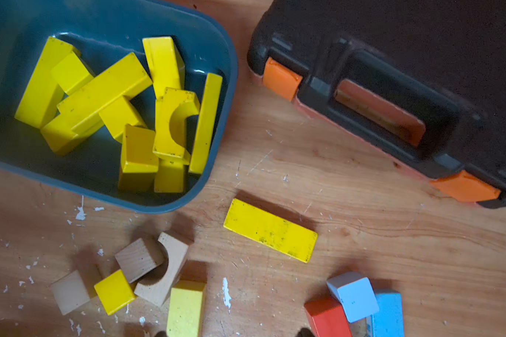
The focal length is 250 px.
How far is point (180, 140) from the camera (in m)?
0.238
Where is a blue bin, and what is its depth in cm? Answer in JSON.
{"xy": [103, 20], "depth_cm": 24.9}
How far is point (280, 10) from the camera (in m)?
0.214
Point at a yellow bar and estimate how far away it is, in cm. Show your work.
Position in the image: (213, 82)
Endpoints: (196, 173), (215, 74)
Span in pixels = √((215 − 196)² + (173 − 74)²) = 101 px
Actual span ≈ 9.1 cm
Distance = focal length × actual span / span in pixels = 250 × 9.1 / 101 = 22.5 cm
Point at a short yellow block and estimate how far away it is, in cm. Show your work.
Position in the image: (280, 234)
Endpoints: (228, 212), (313, 248)
Span in pixels = √((313 − 228)² + (248 − 212)²) = 92 px
Actual span ≈ 9.0 cm
Distance = focal length × actual span / span in pixels = 250 × 9.0 / 92 = 24.5 cm
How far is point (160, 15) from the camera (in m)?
0.220
